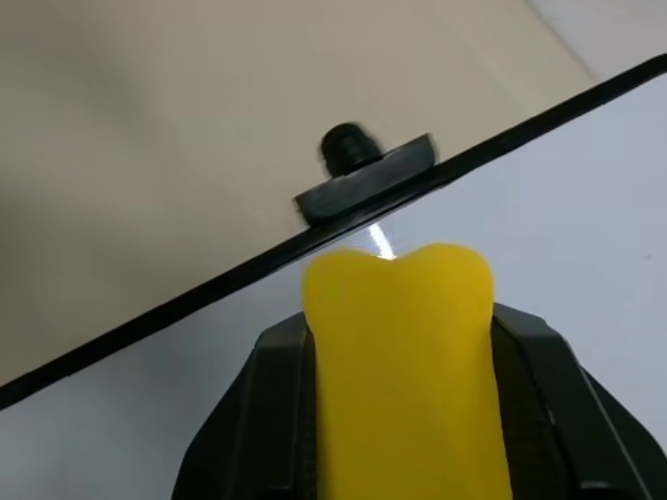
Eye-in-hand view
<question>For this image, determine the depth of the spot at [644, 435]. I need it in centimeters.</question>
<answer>~6.6 centimeters.</answer>
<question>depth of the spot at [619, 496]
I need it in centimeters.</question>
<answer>~5.9 centimeters.</answer>
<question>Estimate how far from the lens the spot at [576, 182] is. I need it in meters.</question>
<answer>~0.121 meters.</answer>
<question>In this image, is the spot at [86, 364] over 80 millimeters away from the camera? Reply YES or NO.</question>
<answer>YES.</answer>
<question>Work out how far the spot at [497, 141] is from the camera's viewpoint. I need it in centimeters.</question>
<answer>~12.9 centimeters.</answer>
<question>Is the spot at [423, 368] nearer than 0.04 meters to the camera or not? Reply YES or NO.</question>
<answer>NO.</answer>
